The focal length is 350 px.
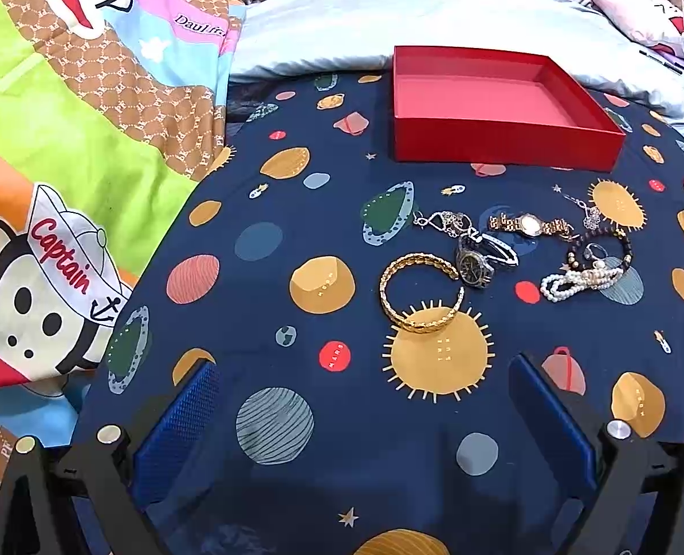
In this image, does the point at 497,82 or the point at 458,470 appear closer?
the point at 458,470

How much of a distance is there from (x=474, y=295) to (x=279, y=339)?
0.440ft

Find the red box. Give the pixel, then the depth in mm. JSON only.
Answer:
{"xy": [499, 152], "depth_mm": 293}

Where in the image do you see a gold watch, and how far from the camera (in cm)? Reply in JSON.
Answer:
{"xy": [529, 225], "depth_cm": 25.2}

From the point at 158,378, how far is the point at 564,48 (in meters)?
0.773

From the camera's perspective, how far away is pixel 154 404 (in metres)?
0.084

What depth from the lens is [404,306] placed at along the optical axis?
0.231 m

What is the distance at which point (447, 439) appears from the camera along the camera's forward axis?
175mm

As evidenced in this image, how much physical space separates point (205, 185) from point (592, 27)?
110.3cm

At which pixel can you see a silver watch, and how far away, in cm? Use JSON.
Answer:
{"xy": [476, 266], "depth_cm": 22.5}

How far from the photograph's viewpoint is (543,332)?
8.01 inches

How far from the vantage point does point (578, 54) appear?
44.2 cm

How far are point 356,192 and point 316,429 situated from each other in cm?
20.0

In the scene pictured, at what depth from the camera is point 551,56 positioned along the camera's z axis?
0.422m

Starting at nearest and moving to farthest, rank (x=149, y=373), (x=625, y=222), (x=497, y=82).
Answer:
(x=149, y=373) < (x=625, y=222) < (x=497, y=82)

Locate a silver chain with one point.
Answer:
(444, 222)

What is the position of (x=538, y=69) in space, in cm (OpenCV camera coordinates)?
(29.5, -31.1, 40.2)

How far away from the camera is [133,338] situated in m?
0.237

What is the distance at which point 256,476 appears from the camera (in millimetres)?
173

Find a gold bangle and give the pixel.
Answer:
(421,292)

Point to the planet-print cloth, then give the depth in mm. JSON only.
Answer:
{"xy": [304, 455], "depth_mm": 179}

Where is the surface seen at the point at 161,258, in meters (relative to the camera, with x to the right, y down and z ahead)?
(-0.161, -0.014, 0.285)

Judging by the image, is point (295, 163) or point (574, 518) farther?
point (295, 163)
